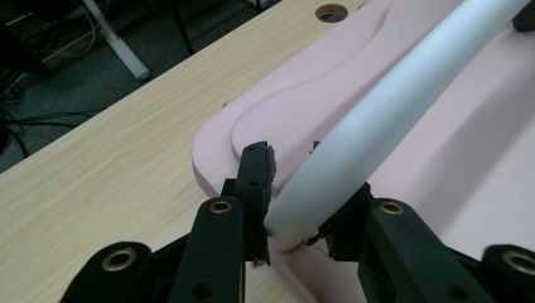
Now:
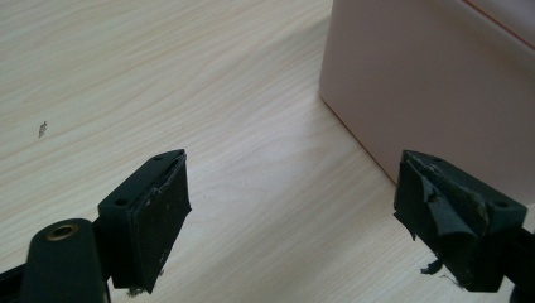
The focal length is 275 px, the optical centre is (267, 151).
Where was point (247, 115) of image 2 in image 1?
hidden
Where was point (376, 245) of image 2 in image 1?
out of view
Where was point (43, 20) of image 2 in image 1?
[85, 174]
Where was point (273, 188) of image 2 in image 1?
out of view
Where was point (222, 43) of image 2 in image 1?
hidden
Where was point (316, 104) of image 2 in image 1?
hidden
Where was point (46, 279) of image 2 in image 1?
on the gripper
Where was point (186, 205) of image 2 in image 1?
on the gripper
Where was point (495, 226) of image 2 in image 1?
on the gripper
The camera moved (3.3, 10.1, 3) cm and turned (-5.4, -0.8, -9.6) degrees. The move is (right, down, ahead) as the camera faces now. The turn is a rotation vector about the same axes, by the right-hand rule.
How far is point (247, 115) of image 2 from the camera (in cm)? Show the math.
Same point in image 1: hidden, so can't triangulate
Estimated depth ≈ 22.8 cm
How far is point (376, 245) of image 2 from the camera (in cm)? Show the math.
Same point in image 1: out of view, so can't triangulate
Estimated depth ≈ 18.1 cm
